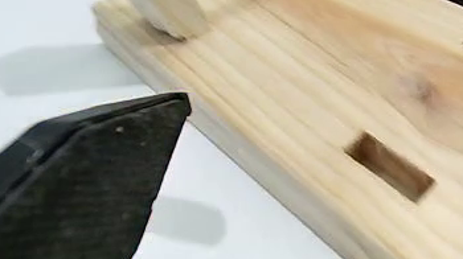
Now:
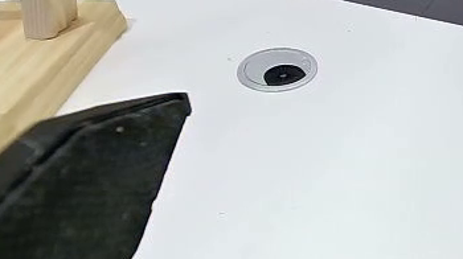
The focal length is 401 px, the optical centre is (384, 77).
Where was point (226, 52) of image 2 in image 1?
out of view
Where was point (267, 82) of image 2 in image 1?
hidden
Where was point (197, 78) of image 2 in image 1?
out of view
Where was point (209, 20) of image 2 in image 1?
out of view
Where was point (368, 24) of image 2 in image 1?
out of view
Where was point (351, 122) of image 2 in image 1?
out of view
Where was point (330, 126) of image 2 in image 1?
out of view
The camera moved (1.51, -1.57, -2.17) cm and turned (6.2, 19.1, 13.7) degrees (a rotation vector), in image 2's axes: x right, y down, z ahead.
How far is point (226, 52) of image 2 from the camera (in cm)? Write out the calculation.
Same point in image 1: out of view, so can't triangulate
Depth by eye ≈ 31.6 cm
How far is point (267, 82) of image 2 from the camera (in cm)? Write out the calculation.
Same point in image 1: hidden, so can't triangulate
Depth by eye ≈ 28.5 cm
